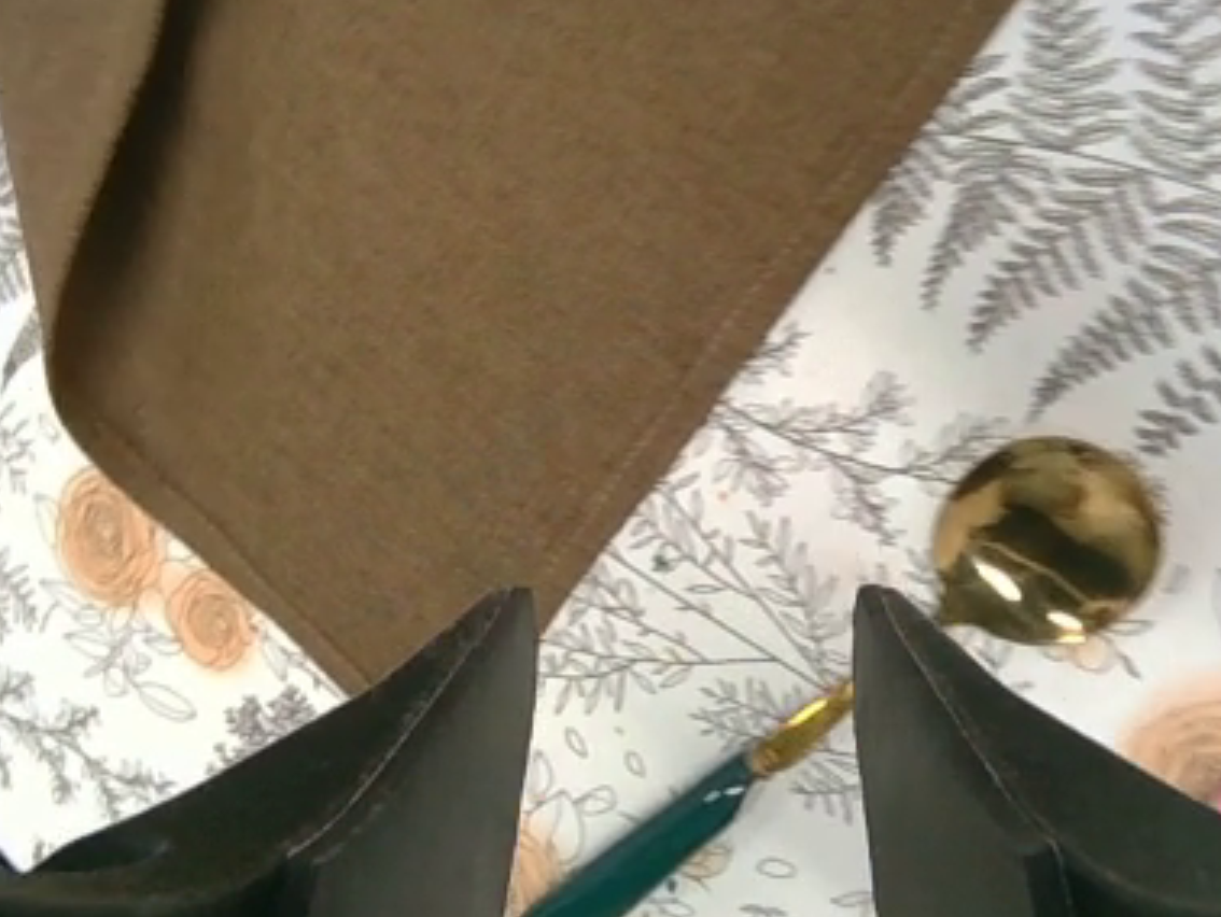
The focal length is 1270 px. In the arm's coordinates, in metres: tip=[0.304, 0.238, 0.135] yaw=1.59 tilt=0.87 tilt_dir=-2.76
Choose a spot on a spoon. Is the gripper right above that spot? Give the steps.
Spoon: at (1048, 534)
Spot straight below the gripper: (927, 508)
Gap right in the image ≈ 0.028 m
Gap up in the image ≈ 0.000 m
Image right, in the arm's axes = (cos(yaw), sin(yaw)) = (cos(1.59), sin(1.59)) = (-0.019, 1.000)
Image up, in the arm's axes = (-sin(yaw), cos(yaw)) = (-1.000, -0.019)
Move = gap right · image right + gap up · image up = 0.028 · (-0.019, 1.000) + 0.000 · (-1.000, -0.019) = (-0.001, 0.028) m
New position = tip + move = (0.304, 0.238) + (-0.001, 0.028) = (0.303, 0.266) m
Length of the move = √((-0.001)² + 0.028²) = 0.028 m
Lined up (within 0.02 m)? 0.028 ≥ 0.02, so no
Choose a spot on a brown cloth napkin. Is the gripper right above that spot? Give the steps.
Brown cloth napkin: at (466, 27)
Spot straight below the gripper: (927, 508)
Gap right in the image ≈ -0.107 m
Gap up in the image ≈ 0.106 m
Image right, in the arm's axes = (cos(yaw), sin(yaw)) = (cos(1.59), sin(1.59)) = (-0.019, 1.000)
Image up, in the arm's axes = (-sin(yaw), cos(yaw)) = (-1.000, -0.019)
Move = gap right · image right + gap up · image up = -0.107 · (-0.019, 1.000) + 0.106 · (-1.000, -0.019) = (-0.104, -0.109) m
New position = tip + move = (0.304, 0.238) + (-0.104, -0.109) = (0.200, 0.129) m
Length of the move = √((-0.104)² + (-0.109)²) = 0.151 m
Lined up (within 0.02 m)? 0.151 ≥ 0.02, so no
